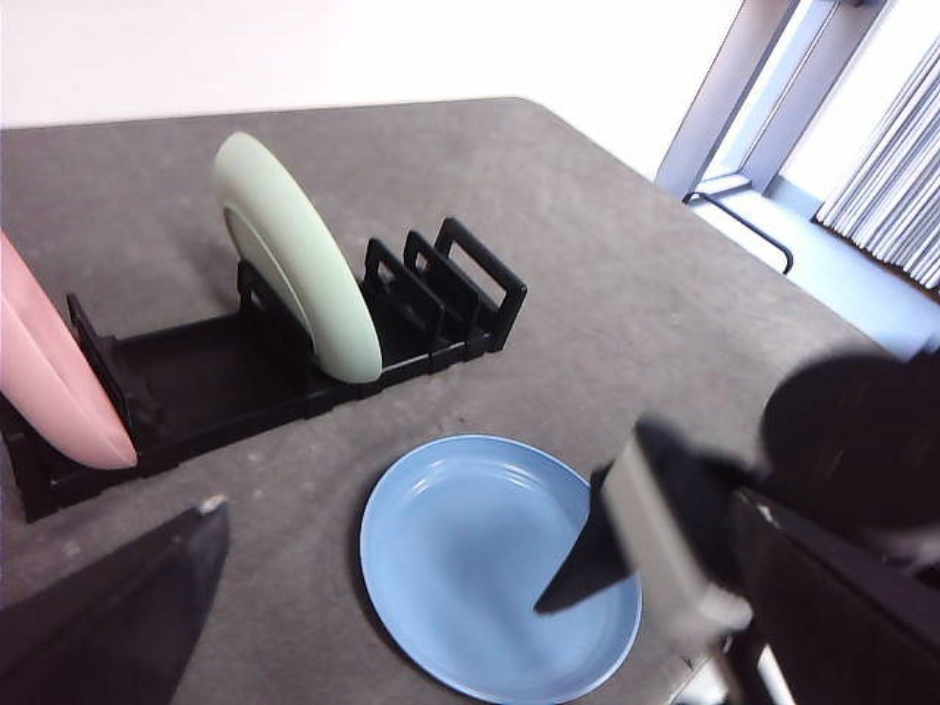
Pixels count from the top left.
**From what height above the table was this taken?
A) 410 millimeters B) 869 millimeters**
A

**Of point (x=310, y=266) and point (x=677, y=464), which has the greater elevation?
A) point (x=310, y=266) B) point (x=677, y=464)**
B

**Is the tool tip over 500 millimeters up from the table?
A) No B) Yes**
A

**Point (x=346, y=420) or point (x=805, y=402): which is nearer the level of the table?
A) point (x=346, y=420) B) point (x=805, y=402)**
A

